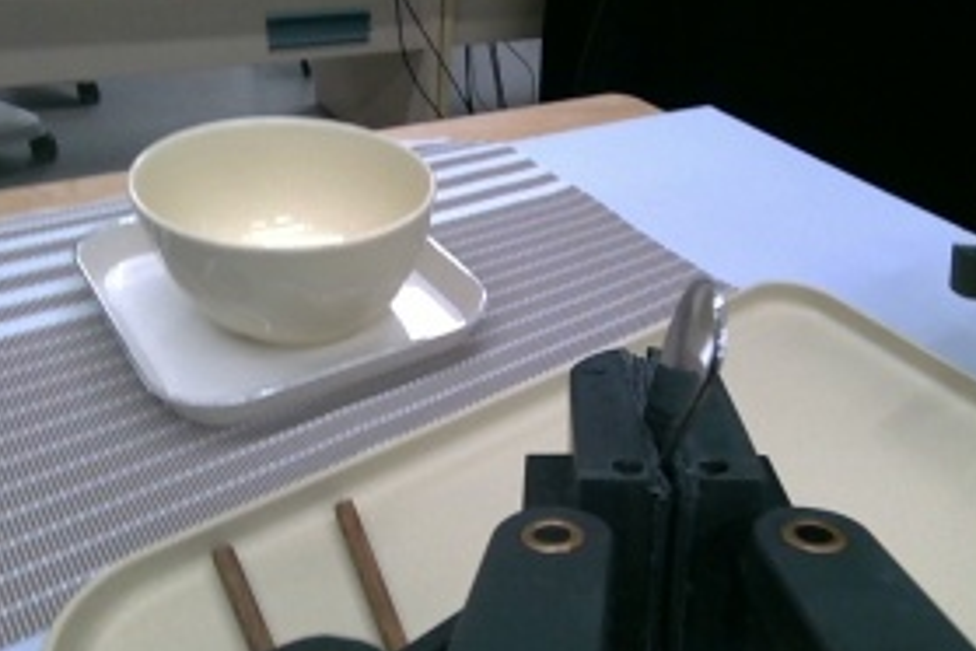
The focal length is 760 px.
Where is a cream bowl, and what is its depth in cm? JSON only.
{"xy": [278, 201], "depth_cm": 36.3}
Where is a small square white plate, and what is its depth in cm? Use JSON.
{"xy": [229, 379], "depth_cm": 31.0}
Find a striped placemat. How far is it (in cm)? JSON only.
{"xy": [12, 467], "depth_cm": 26.3}
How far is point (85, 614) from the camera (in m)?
0.21
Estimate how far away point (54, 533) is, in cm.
24.6
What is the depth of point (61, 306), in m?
0.34
